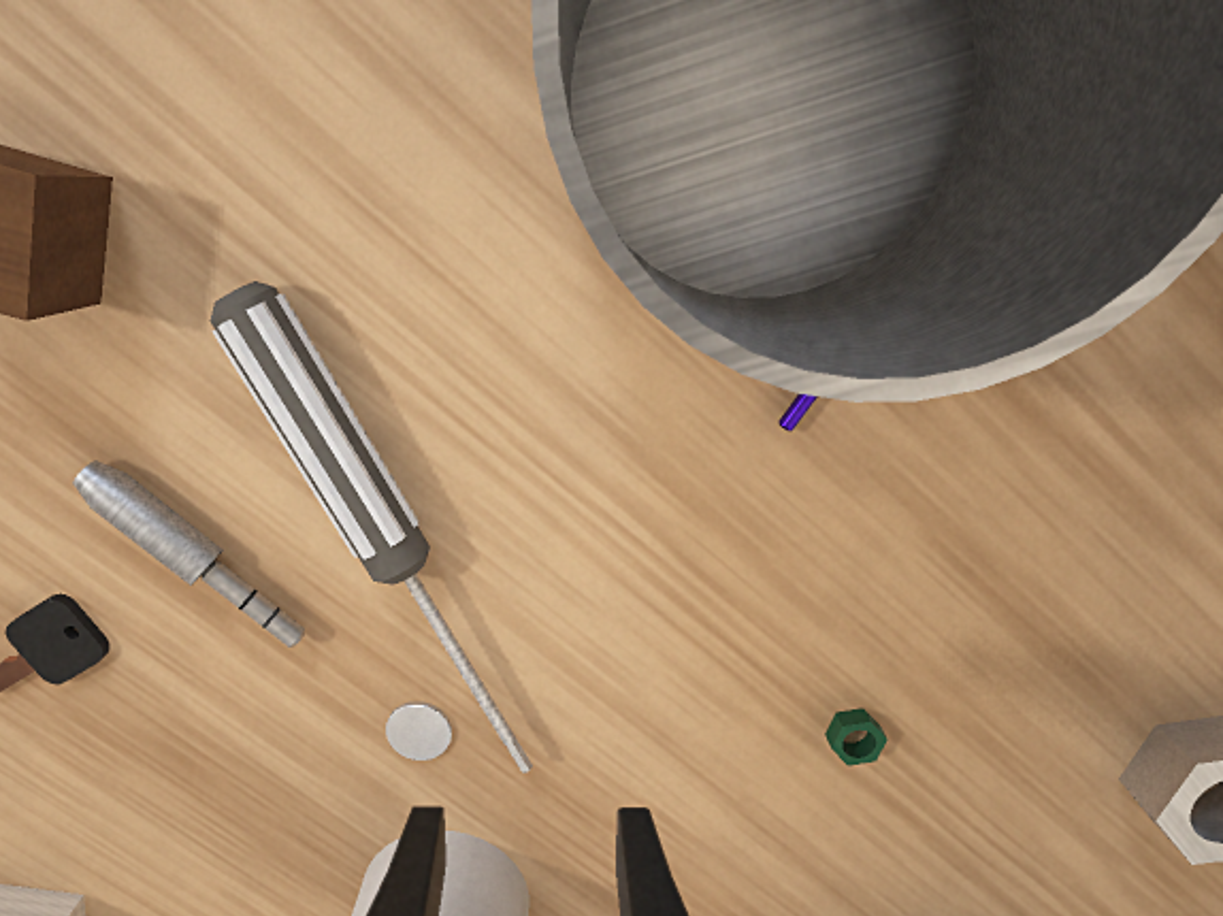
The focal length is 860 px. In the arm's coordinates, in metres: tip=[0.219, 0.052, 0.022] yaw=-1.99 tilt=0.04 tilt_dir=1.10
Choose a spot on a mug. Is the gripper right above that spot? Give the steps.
Mug: at (887, 175)
Going straight down, the gripper lands at: (558, 518)
Error right in the image ≈ 0.069 m
Error up in the image ≈ 0.081 m
Image right, in the arm's axes = (cos(yaw), sin(yaw)) = (cos(-1.99), sin(-1.99)) = (-0.407, -0.913)
Image up, in the arm's axes = (-sin(yaw), cos(yaw)) = (0.913, -0.407)
Move = error right * image right + error up * image up = 0.069 * (-0.407, -0.913) + 0.081 * (0.913, -0.407) = (0.046, -0.096) m
Target = tip + move = (0.219, 0.052) + (0.046, -0.096) = (0.265, -0.044) m
Distance to move = sqrt(0.046^2 + (-0.096)^2) = 0.106 m
Lined up (within 0.02 m)? 0.106 >= 0.02, so no
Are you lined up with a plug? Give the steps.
Plug: at (175, 544)
Going straight down, the gripper lands at: (558, 518)
Error right in the image ≈ -0.094 m
Error up in the image ≈ -0.005 m
Image right, in the arm's axes = (cos(yaw), sin(yaw)) = (cos(-1.99), sin(-1.99)) = (-0.407, -0.913)
Image up, in the arm's axes = (-sin(yaw), cos(yaw)) = (0.913, -0.407)
Move = error right * image right + error up * image up = -0.094 * (-0.407, -0.913) + (-0.005) * (0.913, -0.407) = (0.034, 0.088) m
Target = tip + move = (0.219, 0.052) + (0.034, 0.088) = (0.253, 0.140) m
Distance to move = sqrt(0.034^2 + 0.088^2) = 0.094 m
Lined up (within 0.02 m)? 0.094 >= 0.02, so no
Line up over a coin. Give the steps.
Coin: at (418, 731)
Going straight down, the gripper lands at: (558, 518)
Error right in the image ≈ -0.039 m
Error up in the image ≈ -0.063 m
Image right, in the arm's axes = (cos(yaw), sin(yaw)) = (cos(-1.99), sin(-1.99)) = (-0.407, -0.913)
Image up, in the arm's axes = (-sin(yaw), cos(yaw)) = (0.913, -0.407)
Move = error right * image right + error up * image up = -0.039 * (-0.407, -0.913) + (-0.063) * (0.913, -0.407) = (-0.042, 0.061) m
Target = tip + move = (0.219, 0.052) + (-0.042, 0.061) = (0.177, 0.113) m
Distance to move = sqrt((-0.042)^2 + 0.061^2) = 0.074 m
Lined up before moving (within 0.02 m)? 0.074 >= 0.02, so no
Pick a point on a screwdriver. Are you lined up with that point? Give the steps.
Screwdriver: at (337, 459)
Going straight down, the gripper lands at: (558, 518)
Error right in the image ≈ -0.051 m
Error up in the image ≈ 0.020 m
Image right, in the arm's axes = (cos(yaw), sin(yaw)) = (cos(-1.99), sin(-1.99)) = (-0.407, -0.913)
Image up, in the arm's axes = (-sin(yaw), cos(yaw)) = (0.913, -0.407)
Move = error right * image right + error up * image up = -0.051 * (-0.407, -0.913) + 0.020 * (0.913, -0.407) = (0.039, 0.038) m
Target = tip + move = (0.219, 0.052) + (0.039, 0.038) = (0.258, 0.090) m
Distance to move = sqrt(0.039^2 + 0.038^2) = 0.054 m
Lined up (within 0.02 m)? 0.054 >= 0.02, so no
